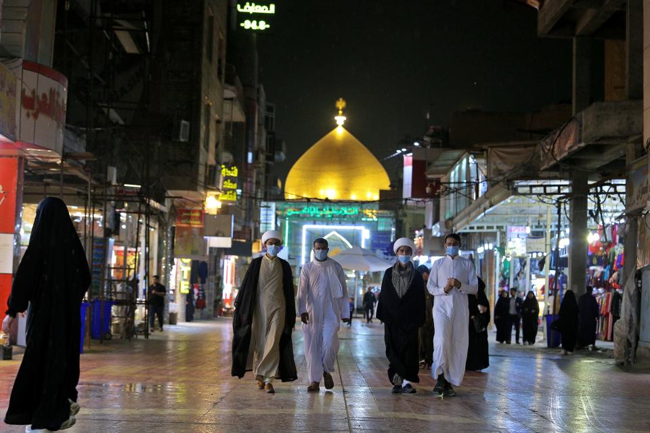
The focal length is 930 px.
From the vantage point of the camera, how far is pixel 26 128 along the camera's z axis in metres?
13.8

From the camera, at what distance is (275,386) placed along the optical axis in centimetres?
1030

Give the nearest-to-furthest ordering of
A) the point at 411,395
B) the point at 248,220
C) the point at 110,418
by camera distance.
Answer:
1. the point at 110,418
2. the point at 411,395
3. the point at 248,220

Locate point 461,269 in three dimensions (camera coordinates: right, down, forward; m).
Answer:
(1.49, 0.58, 10.12)

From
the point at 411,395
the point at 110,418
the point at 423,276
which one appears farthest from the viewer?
the point at 423,276

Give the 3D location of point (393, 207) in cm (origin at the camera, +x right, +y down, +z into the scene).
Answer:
(466, -63, 6338)

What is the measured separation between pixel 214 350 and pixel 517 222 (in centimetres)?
1561

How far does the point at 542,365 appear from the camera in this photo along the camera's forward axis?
50.4 feet

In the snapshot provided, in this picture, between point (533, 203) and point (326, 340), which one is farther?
point (533, 203)

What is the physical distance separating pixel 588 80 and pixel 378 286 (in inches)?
1584

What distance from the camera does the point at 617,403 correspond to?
9.24 m

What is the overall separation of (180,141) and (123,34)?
5164 mm

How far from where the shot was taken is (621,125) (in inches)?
662

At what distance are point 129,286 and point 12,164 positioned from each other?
8.18 metres

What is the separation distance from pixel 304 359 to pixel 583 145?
6829mm

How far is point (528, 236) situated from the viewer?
2806 cm

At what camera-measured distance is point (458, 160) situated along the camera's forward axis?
34.0 m

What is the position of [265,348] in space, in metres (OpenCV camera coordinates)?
(-0.63, 1.40, 9.87)

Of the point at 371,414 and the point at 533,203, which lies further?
the point at 533,203

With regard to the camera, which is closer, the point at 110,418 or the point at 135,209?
the point at 110,418

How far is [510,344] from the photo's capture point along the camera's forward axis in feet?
76.5

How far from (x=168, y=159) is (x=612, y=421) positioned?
83.5 ft

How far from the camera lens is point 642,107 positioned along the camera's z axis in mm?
16359
